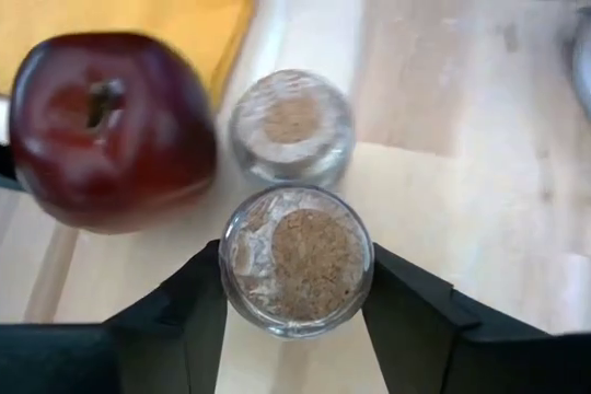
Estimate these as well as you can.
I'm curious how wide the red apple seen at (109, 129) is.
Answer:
61mm wide.
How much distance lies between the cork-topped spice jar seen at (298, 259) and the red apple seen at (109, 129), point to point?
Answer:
approx 62mm
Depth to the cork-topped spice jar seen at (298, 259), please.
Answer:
Its depth is about 79mm.
